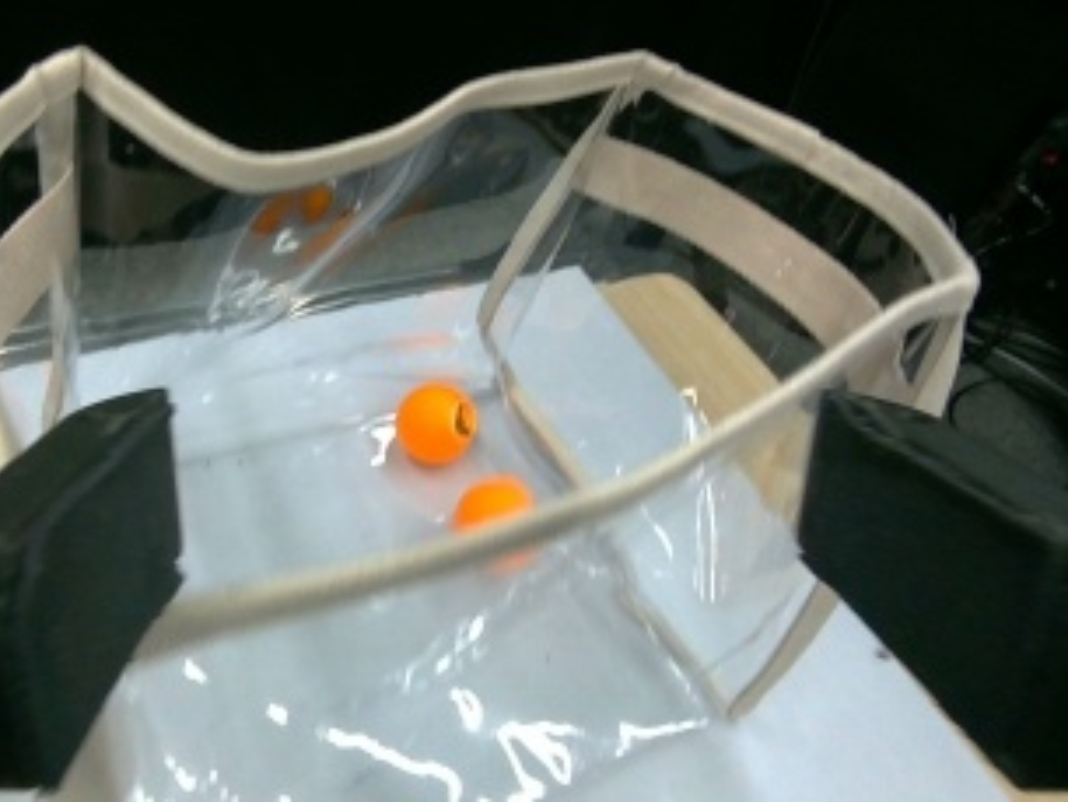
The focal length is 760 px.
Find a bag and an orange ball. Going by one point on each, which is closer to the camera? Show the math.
Bag: pixel (141, 243), depth ≈ 25.5 cm
Orange ball: pixel (435, 411), depth ≈ 36.8 cm
Depths: 25.5 < 36.8
Closer: bag
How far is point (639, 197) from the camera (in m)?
0.313
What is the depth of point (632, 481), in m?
0.129
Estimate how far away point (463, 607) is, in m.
0.337
